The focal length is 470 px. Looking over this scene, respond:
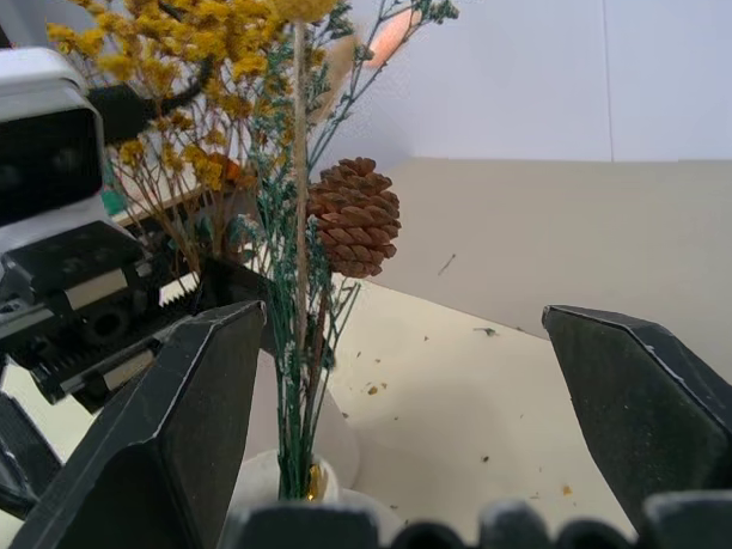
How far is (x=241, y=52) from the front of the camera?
6.78 inches

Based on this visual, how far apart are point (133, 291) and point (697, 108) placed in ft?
2.166

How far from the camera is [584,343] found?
88 mm

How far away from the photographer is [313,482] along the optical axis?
0.480 feet

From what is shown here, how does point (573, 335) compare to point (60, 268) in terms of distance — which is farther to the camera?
point (60, 268)

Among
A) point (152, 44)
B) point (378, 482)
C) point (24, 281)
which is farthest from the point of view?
point (378, 482)

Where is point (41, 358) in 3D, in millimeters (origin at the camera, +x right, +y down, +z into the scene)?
(-100, 26, 143)

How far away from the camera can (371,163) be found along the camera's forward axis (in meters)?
0.150

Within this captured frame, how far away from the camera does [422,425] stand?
0.336 metres

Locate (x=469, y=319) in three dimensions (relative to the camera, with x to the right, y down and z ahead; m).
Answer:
(0.096, 0.042, 0.439)

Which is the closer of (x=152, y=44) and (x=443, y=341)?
(x=152, y=44)

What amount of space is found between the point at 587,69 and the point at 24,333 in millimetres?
709

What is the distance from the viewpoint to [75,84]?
0.453 ft

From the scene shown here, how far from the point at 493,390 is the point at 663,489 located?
11.51 inches

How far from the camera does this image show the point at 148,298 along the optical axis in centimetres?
16.5

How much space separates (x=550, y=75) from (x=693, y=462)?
72.9 centimetres

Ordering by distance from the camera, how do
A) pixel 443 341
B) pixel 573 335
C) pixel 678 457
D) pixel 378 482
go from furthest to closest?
pixel 443 341 → pixel 378 482 → pixel 573 335 → pixel 678 457

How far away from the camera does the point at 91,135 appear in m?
0.139

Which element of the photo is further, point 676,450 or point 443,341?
point 443,341

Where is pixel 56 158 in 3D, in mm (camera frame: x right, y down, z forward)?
(-91, -34, 137)

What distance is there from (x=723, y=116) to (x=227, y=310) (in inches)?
26.16

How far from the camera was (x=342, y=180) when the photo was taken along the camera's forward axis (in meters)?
0.149

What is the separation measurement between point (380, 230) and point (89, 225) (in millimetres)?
96
